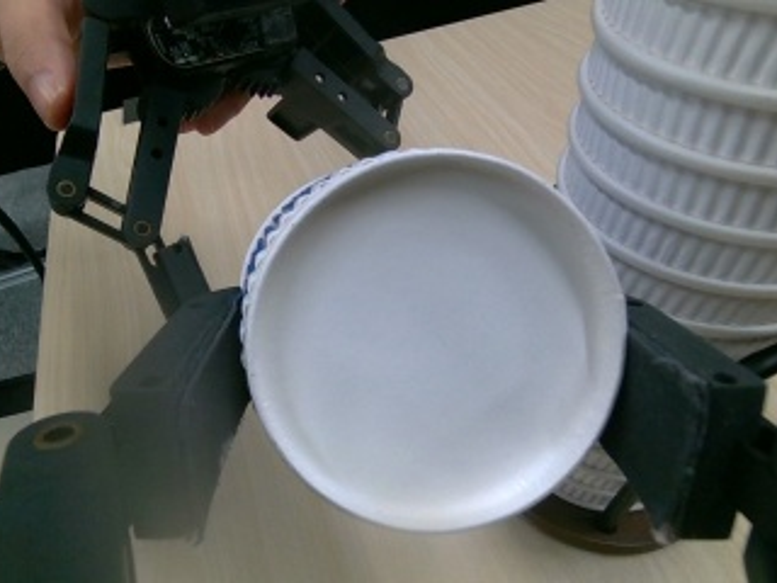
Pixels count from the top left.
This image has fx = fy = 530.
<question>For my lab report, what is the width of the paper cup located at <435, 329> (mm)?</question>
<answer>Approximately 58 mm</answer>
